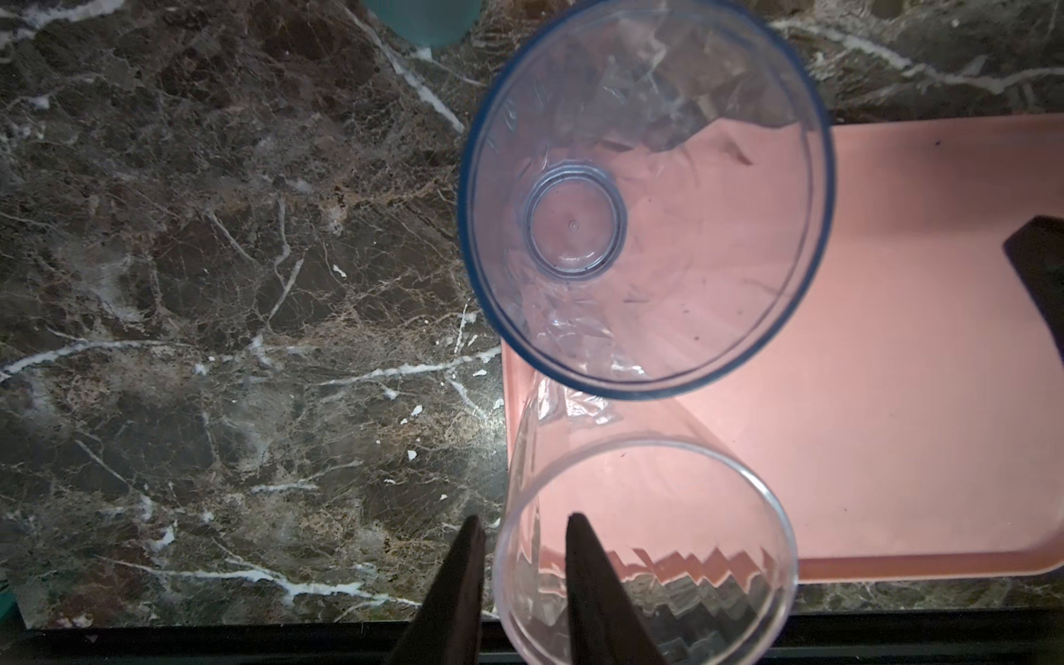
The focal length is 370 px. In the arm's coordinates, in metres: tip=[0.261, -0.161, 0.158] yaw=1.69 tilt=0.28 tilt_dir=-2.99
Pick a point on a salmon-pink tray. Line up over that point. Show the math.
Salmon-pink tray: at (892, 414)
Spot straight below the gripper: (518, 363)
Gap right in the picture ≈ 0.241 m
Gap up in the picture ≈ -0.032 m
Picture right, in the arm's axes = (cos(yaw), sin(yaw)) = (cos(1.69), sin(1.69)) = (-0.119, 0.993)
Picture up, in the arm's axes = (-sin(yaw), cos(yaw)) = (-0.993, -0.119)
Move = gap right × picture right + gap up × picture up = 0.241 × (-0.119, 0.993) + (-0.032) × (-0.993, -0.119) = (0.003, 0.243) m
Goal = tip + move = (0.261, -0.161) + (0.003, 0.243) = (0.264, 0.082) m
Length of the move = √(0.003² + 0.243²) = 0.243 m
Lined up before the move (within 0.02 m)? 0.243 ≥ 0.02, so no
